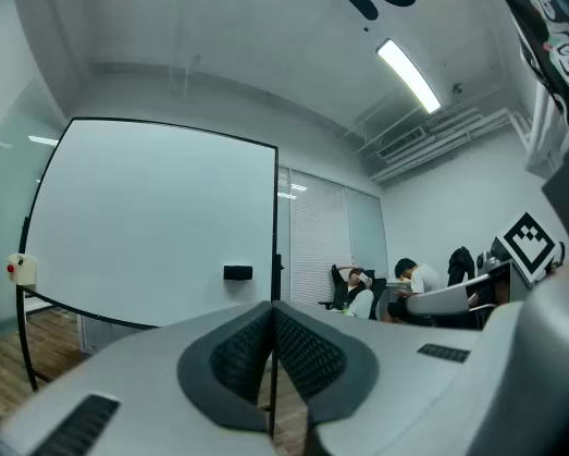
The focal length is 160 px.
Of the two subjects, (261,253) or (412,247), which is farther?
(412,247)

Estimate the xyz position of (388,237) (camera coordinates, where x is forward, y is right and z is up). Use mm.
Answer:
(3010, 2071, -211)

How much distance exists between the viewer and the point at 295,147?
2.285m

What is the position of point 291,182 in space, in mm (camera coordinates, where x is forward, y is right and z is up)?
(2134, 91, 608)

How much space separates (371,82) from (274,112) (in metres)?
1.519

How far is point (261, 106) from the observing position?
210.1cm

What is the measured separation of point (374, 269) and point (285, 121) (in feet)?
9.434

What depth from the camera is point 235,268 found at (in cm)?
57.9

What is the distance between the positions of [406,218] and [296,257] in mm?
2375

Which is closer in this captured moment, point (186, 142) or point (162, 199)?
point (162, 199)

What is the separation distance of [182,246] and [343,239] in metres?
2.246

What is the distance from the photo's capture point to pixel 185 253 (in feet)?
1.763

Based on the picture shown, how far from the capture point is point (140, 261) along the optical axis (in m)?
0.457

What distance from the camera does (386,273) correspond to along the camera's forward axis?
2841 millimetres

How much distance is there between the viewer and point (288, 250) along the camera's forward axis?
1.913 meters

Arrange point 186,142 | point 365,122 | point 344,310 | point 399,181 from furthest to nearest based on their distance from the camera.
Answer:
point 399,181
point 365,122
point 344,310
point 186,142

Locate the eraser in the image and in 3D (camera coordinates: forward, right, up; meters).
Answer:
(237,272), at (0.579, -0.169, -0.165)

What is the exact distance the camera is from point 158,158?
53.8 centimetres
